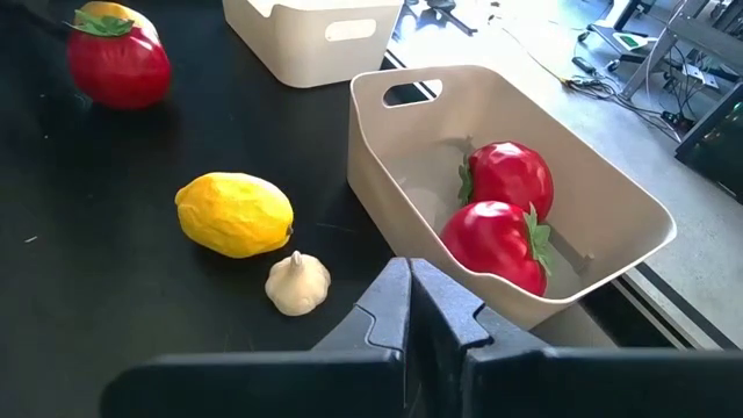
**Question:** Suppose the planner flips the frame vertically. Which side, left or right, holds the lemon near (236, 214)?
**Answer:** left

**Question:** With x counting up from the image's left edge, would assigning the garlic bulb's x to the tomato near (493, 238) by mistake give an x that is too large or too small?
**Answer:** too small

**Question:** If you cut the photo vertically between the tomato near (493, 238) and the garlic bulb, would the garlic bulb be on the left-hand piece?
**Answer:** yes

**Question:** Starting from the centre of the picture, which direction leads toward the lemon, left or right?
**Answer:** left

